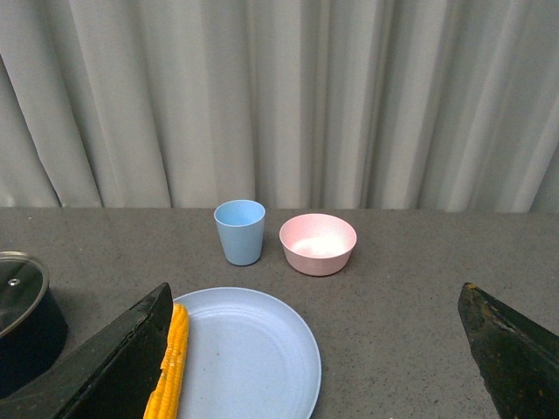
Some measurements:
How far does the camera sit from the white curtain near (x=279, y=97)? About 60.8 cm
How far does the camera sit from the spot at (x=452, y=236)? About 62.1 cm
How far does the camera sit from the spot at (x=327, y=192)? About 73.1 cm
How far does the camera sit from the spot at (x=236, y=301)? About 45.9 cm
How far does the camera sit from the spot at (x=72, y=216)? About 68.2 cm
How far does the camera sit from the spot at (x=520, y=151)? About 65.4 cm
